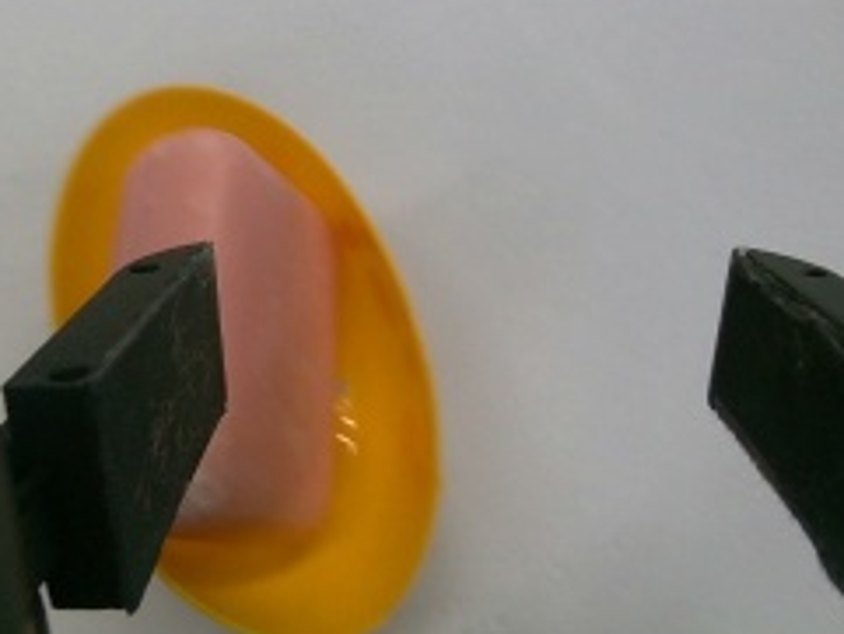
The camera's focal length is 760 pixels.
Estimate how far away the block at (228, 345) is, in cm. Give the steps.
Physical size ≈ 7.9 cm
Edges: (216, 132), (239, 524)
Size in the image = √((239 - 216)² + (524 - 132)²) = 393 px
Depth = focal length · physical size / size in the image = 760 · 7.9 / 393 = 15.3 cm
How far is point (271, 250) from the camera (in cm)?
15.9
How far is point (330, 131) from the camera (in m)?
0.240
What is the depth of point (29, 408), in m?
0.073
